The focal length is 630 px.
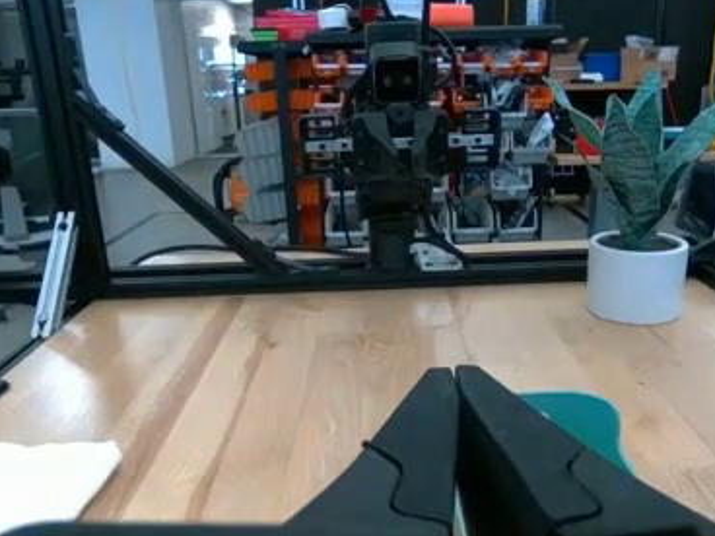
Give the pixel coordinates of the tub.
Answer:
[591,430]

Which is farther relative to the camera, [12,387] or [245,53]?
[245,53]

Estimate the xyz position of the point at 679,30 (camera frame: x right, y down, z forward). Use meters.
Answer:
(2.260, -1.672, 4.304)

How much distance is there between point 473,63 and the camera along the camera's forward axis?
2201mm

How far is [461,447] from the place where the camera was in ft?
0.265

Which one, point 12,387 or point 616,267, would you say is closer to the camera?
point 12,387

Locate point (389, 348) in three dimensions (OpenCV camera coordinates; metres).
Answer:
(0.031, 0.076, 0.588)

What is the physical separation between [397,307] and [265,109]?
2207 mm

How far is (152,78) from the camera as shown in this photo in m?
4.980

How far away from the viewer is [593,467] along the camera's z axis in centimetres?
6.6

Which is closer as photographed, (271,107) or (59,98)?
(59,98)

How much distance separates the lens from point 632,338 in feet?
1.885

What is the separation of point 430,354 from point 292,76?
7.151 ft

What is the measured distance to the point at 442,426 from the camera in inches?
3.07

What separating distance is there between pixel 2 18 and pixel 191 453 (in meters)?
4.843

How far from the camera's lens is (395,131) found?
57.3 centimetres

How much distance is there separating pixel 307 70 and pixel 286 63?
10.9 cm

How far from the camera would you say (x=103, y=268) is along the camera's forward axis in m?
0.756
